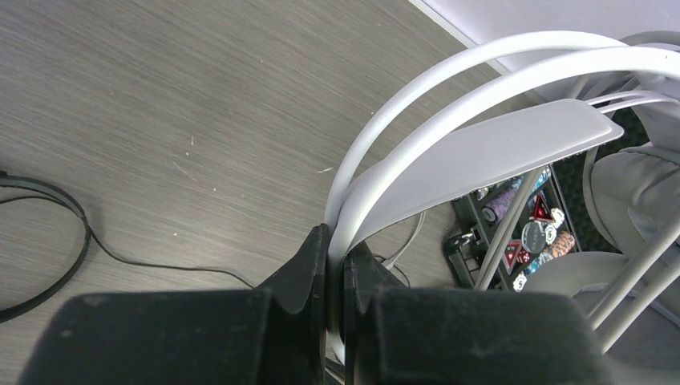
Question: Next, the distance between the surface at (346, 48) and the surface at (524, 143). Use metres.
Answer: 0.483 metres

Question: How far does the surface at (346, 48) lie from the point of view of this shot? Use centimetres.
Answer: 53.3 centimetres

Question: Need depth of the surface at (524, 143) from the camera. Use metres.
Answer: 0.101 metres

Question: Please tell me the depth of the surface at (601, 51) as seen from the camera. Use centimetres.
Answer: 8.5 centimetres

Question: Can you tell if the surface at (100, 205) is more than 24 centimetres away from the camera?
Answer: yep

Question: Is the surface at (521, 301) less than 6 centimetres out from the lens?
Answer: yep

